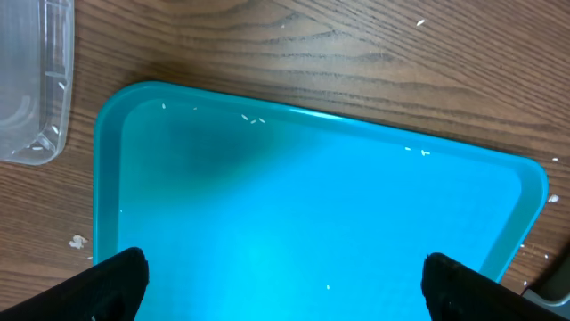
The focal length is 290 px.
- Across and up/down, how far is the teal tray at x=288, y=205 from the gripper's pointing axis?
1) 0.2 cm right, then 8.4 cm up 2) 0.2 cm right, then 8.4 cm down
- 2) 0.2 cm right, then 8.4 cm down
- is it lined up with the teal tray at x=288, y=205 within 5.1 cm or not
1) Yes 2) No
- 2) No
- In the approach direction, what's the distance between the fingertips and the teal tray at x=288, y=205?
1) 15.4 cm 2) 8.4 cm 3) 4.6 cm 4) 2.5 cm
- 1) 15.4 cm
